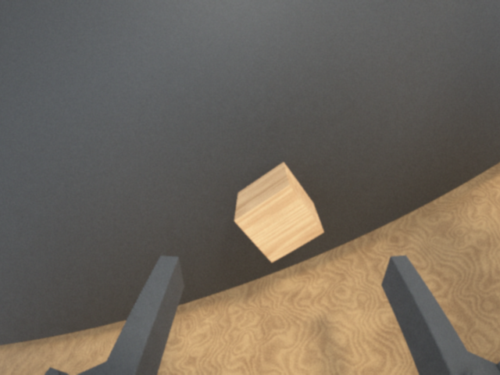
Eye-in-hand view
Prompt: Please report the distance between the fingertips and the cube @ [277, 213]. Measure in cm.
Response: approx 3.4 cm

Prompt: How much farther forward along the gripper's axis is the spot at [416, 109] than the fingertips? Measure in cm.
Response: Something like 6.4 cm.

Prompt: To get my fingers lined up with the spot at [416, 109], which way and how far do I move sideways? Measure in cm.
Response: It's 7.6 cm to the right.

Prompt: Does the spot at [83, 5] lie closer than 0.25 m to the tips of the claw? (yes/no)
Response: Yes.

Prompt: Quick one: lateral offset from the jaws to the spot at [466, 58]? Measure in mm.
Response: It comes to 109 mm to the right.

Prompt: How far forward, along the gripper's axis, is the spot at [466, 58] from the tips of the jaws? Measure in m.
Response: 0.065 m from the fingertips.

